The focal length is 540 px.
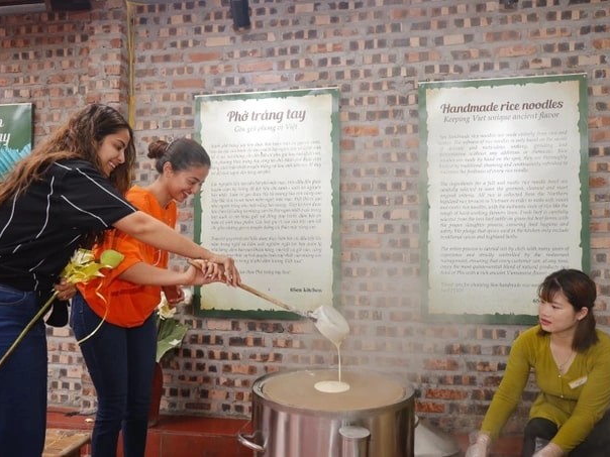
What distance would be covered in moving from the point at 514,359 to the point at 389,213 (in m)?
1.08

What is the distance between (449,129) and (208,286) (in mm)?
1677

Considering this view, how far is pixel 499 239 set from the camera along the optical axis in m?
2.96

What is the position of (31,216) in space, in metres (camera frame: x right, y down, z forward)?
(-0.85, -0.04, 1.69)

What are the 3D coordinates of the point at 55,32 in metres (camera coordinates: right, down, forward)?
(-1.61, -1.26, 3.51)

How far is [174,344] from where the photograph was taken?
10.1 ft

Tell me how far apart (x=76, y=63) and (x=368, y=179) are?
2.02 m

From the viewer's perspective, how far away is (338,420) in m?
1.75

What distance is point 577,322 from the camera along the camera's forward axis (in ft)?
7.56

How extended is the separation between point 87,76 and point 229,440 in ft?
7.76

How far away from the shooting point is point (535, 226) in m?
2.93

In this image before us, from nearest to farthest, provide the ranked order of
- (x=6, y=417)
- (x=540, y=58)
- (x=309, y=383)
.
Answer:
(x=6, y=417)
(x=309, y=383)
(x=540, y=58)

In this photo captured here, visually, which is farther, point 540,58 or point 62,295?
point 540,58

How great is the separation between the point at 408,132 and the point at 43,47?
2.40m

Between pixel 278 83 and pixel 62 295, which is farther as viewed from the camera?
pixel 278 83

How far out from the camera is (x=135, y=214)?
1.79 metres

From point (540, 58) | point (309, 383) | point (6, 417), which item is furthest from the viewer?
point (540, 58)

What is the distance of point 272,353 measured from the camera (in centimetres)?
324

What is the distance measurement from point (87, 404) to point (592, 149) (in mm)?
3267

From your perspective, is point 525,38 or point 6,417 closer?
point 6,417

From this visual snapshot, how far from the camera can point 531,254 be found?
2.93m

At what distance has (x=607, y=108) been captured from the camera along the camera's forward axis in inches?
114

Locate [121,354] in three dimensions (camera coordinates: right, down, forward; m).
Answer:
(-0.73, 0.50, 2.16)
